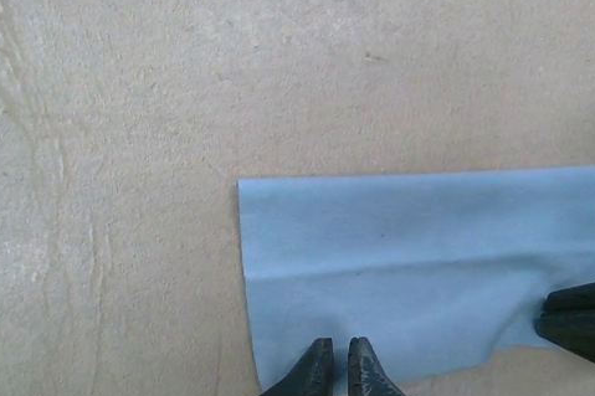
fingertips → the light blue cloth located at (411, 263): 3.8 cm.
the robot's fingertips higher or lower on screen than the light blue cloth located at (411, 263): Lower.
